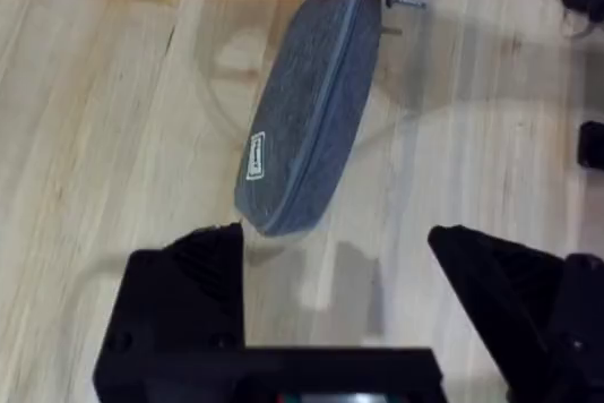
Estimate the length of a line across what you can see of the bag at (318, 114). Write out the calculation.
Real span: about 8.5 cm
Edge pixels: (261, 95), (358, 127)
Span in pixels = sqrt((358 - 261)^2 + (127 - 95)^2) = 102 px
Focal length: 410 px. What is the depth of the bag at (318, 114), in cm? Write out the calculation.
Distance = focal length * real span / span in pixels = 410 * 8.5 / 102 = 34.2 cm
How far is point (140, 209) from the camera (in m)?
0.36
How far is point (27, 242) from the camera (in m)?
0.35
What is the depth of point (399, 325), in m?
0.36
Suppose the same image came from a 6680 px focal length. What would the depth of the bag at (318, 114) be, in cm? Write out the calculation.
Distance = focal length * real span / span in pixels = 6680 * 8.5 / 102 = 556.7 cm
